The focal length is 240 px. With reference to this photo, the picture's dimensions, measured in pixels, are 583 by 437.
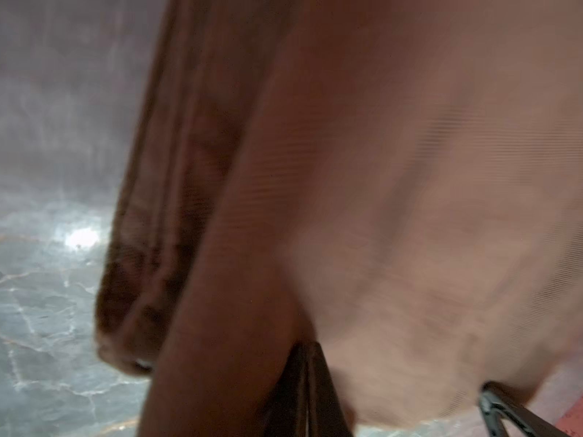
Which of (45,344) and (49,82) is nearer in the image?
(49,82)

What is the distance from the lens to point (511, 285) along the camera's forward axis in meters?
0.129

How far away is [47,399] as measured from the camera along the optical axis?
4.90 inches

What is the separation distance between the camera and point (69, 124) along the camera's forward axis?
85 mm

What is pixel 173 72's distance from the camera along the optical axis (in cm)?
8.5

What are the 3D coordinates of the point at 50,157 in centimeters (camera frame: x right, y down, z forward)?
(-8.0, -1.9, 8.8)

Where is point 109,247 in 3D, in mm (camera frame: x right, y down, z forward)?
(-72, 11, 103)

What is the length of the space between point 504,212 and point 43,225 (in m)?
0.194

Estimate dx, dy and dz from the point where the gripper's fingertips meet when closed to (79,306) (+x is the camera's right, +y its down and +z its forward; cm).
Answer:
(-9.5, -1.5, 1.6)

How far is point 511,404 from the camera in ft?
0.574

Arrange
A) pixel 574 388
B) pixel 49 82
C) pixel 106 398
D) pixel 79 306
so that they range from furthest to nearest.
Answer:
pixel 574 388, pixel 106 398, pixel 79 306, pixel 49 82

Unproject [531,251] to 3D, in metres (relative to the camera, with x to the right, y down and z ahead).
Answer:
(0.128, 0.016, 0.122)

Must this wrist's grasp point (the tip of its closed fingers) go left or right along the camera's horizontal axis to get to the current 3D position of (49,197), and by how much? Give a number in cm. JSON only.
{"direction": "left", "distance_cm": 9.1}

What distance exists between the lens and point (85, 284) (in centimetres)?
10.7

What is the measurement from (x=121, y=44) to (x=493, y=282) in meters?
0.187

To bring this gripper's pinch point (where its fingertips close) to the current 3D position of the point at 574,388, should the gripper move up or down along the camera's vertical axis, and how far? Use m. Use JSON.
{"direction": "down", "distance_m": 0.231}

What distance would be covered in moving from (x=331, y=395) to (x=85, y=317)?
0.110 m

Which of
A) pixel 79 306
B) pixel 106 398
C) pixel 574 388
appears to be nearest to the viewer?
pixel 79 306

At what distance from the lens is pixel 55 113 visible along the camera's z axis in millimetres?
83

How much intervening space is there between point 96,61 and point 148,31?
18 millimetres

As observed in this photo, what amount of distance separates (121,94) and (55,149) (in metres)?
0.028

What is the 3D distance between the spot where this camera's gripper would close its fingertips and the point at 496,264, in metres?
0.106

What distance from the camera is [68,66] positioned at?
0.079m

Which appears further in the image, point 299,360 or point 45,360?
point 45,360

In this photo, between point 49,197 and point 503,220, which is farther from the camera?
point 503,220

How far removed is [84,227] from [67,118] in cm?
3.7

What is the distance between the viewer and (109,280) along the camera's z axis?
0.340ft
